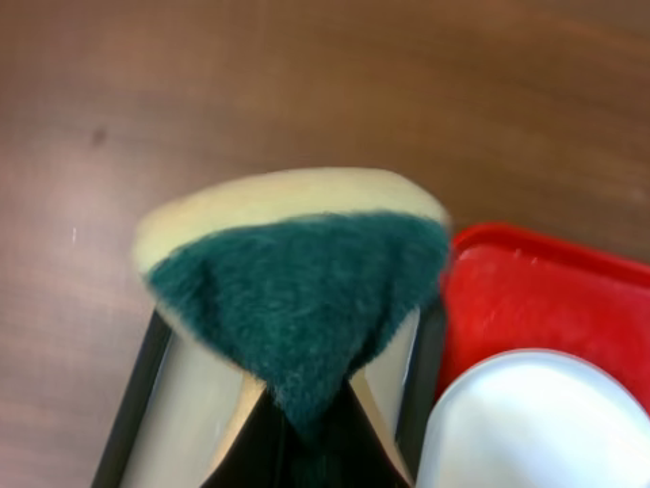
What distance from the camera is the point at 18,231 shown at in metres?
0.318

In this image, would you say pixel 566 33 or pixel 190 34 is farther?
pixel 566 33

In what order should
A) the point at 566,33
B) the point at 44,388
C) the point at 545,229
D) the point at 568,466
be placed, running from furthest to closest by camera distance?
the point at 566,33 > the point at 545,229 > the point at 568,466 > the point at 44,388

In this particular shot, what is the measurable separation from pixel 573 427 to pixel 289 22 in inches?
15.76

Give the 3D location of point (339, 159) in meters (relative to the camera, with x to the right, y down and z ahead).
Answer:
(0.011, -0.070, 0.363)

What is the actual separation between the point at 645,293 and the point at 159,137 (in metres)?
0.411

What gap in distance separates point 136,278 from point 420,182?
236mm

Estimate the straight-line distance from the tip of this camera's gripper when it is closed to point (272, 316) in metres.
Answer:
0.028

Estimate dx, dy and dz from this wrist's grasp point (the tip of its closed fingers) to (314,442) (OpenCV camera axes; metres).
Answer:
(0.002, 0.002, -0.016)

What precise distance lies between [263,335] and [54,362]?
0.289 metres

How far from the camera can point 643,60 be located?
426 millimetres

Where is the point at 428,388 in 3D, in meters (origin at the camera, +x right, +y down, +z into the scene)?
(0.071, 0.099, 0.302)

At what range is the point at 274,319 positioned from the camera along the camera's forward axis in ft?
0.255

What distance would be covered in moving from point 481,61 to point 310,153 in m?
0.185

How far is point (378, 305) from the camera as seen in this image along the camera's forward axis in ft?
0.271

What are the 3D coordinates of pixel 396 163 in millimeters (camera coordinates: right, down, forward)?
(59, -67, 368)

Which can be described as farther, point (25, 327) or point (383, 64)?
point (383, 64)

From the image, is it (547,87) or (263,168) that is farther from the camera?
(547,87)

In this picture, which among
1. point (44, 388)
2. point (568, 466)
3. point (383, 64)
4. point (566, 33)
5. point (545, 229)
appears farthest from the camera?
point (566, 33)

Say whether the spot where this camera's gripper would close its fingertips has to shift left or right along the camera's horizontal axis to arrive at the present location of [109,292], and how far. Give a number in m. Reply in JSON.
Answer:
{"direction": "left", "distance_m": 0.153}

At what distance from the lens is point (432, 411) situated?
11.90 inches

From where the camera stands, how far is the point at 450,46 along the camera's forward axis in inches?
15.97

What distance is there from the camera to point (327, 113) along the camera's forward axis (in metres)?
0.374

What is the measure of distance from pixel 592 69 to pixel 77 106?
0.460 metres

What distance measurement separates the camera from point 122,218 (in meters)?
0.330

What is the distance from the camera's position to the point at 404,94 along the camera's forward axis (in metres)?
0.387

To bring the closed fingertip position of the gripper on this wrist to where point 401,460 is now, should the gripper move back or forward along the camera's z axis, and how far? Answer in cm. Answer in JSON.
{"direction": "forward", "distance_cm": 19.1}
